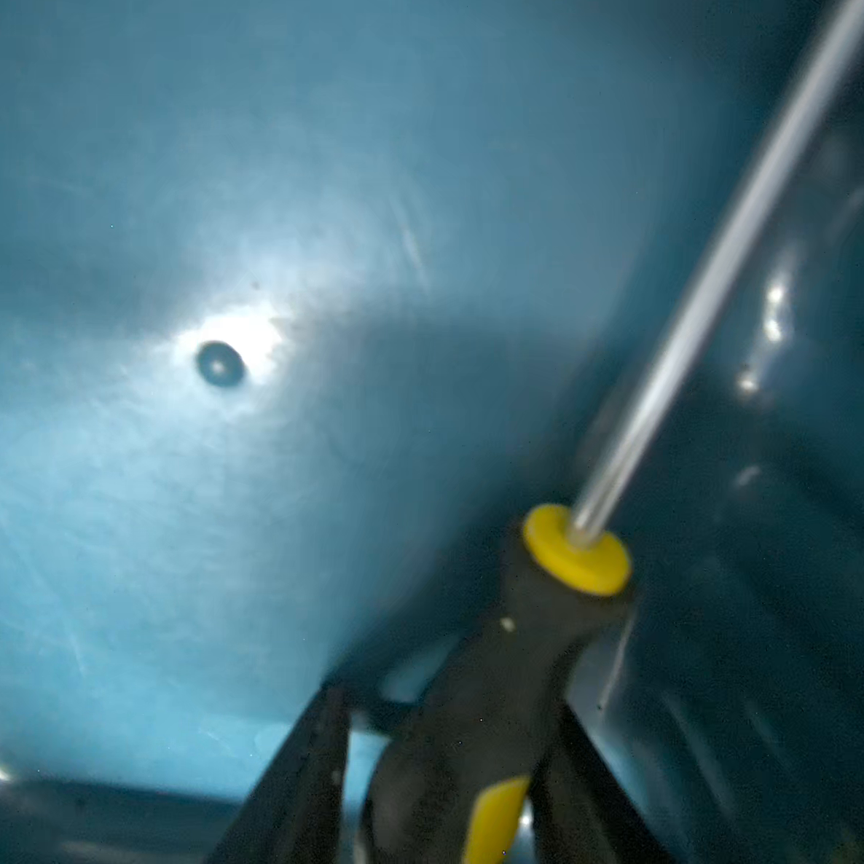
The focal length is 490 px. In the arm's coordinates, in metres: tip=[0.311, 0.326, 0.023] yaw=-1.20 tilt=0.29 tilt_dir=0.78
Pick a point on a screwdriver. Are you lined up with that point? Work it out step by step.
Screwdriver: pixel (466, 783)
Going straight down, the gripper lands at: (443, 712)
Offset right in the picture ≈ 0.006 m
Offset up in the picture ≈ 0.007 m (measured in the arm's xy plane; from this camera angle, the point appears below the landing spot)
Picture right, in the arm's axes = (cos(yaw), sin(yaw)) = (cos(-1.20), sin(-1.20)) = (0.362, -0.932)
Picture up, in the arm's axes = (-sin(yaw), cos(yaw)) = (0.932, 0.362)
Move = offset right × picture right + offset up × picture up = 0.006 × (0.362, -0.932) + 0.007 × (0.932, 0.362) = (0.009, -0.003) m
New position = tip + move = (0.311, 0.326) + (0.009, -0.003) = (0.320, 0.323) m
Length of the move = √(0.009² + (-0.003)²) = 0.009 m
Lined up (within 0.02 m)? 0.009 < 0.02, so yes
